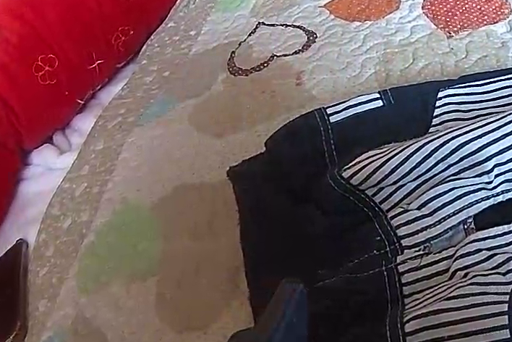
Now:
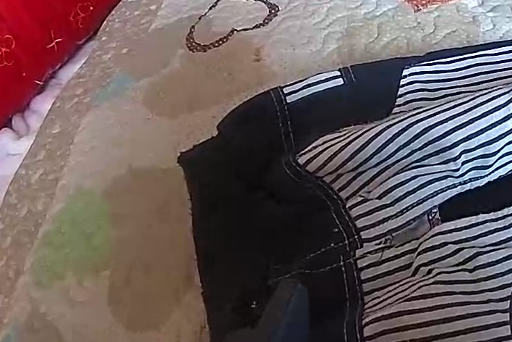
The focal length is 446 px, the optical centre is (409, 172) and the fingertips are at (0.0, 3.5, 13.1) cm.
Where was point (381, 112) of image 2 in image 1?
[418, 131]
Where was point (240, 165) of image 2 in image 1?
[286, 179]
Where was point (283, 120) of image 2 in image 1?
[326, 138]
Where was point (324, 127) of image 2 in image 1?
[365, 144]
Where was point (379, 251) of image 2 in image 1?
[418, 257]
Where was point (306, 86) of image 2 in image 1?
[348, 107]
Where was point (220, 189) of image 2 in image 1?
[268, 202]
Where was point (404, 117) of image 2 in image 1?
[440, 134]
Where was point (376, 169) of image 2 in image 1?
[415, 182]
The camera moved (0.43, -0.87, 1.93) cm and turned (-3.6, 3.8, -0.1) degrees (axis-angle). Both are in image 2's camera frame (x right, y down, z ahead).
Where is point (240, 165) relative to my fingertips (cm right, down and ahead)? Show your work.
Same point in image 1: (286, 179)
Lens distortion: too large to triangulate
Depth ~ 24.8 cm
Right of the camera ~ -9.9 cm
Down from the camera ~ -0.4 cm
Offset = (right, down, depth) - fingertips = (-9.9, -0.4, 24.8) - (0.0, 3.5, 13.1) = (-9.9, -3.9, 11.7) cm
Would closing now pinch that exact spot? no
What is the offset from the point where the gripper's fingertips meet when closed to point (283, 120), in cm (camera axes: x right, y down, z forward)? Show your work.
Same point in image 1: (326, 138)
Lens distortion: too large to triangulate
Depth ~ 26.1 cm
Right of the camera ~ -7.7 cm
Down from the camera ~ -3.1 cm
Offset = (right, down, depth) - fingertips = (-7.7, -3.1, 26.1) - (0.0, 3.5, 13.1) = (-7.7, -6.6, 13.0) cm
Would closing now pinch that exact spot? no
